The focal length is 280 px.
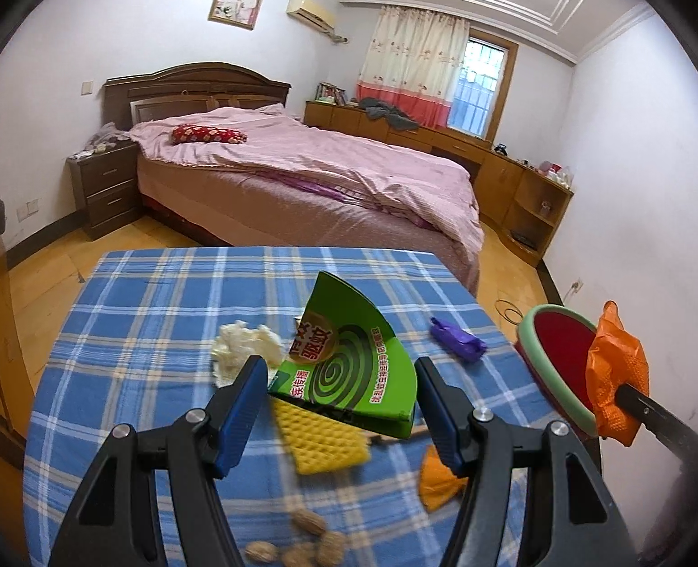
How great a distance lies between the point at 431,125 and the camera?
2861 millimetres

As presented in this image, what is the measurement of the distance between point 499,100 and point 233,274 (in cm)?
364.9

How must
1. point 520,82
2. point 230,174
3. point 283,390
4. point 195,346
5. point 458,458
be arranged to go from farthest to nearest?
point 520,82, point 230,174, point 195,346, point 283,390, point 458,458

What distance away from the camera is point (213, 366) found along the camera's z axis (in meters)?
0.21

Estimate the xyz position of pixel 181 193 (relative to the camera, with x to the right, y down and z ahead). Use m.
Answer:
(-0.835, -0.457, 1.162)

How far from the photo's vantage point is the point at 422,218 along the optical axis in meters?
0.85

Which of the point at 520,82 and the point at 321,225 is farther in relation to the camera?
the point at 520,82

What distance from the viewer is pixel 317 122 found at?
3144 mm

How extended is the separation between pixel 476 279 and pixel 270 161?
2.976 ft

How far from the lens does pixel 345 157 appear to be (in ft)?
4.38

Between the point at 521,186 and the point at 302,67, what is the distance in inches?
111.23

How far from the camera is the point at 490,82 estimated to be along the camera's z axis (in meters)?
2.46

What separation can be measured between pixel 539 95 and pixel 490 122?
80.9cm

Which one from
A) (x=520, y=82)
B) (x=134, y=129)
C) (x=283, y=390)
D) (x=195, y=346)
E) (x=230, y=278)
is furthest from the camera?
(x=520, y=82)

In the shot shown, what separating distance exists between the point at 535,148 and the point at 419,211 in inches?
116.28

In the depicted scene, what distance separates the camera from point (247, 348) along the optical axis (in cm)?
19.7

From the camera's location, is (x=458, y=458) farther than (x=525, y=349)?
No

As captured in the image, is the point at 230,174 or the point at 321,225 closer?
the point at 321,225

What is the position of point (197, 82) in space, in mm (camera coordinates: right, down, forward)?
(-1195, -1615, 1535)

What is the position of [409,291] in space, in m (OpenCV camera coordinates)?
(0.084, 0.011, 0.380)

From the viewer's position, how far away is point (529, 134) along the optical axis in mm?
2450

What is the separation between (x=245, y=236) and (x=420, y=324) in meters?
0.97

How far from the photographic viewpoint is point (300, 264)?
378mm
